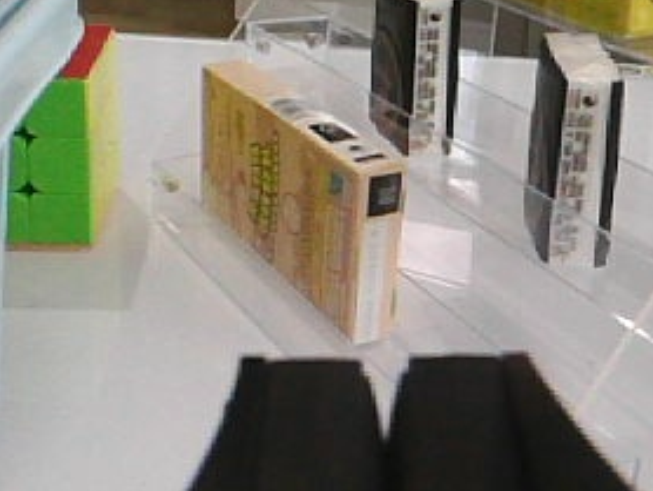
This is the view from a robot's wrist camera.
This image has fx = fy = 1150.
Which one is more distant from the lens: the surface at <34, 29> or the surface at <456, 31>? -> The surface at <456, 31>.
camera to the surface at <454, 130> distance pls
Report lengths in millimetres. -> 518 mm.
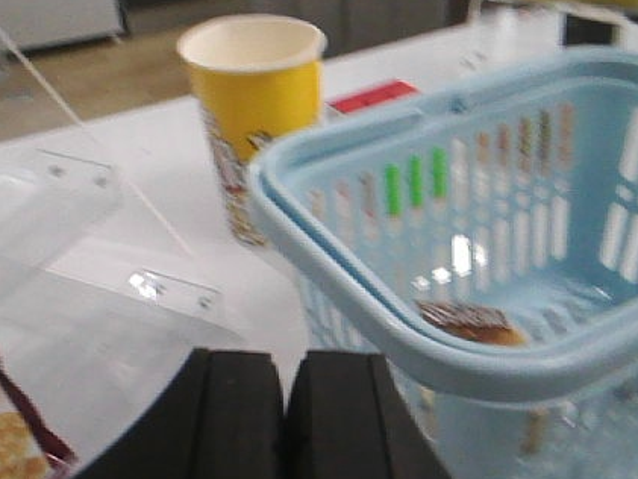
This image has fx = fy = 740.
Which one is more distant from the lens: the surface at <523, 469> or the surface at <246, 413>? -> The surface at <523, 469>.
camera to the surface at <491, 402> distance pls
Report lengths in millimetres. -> 294 mm.
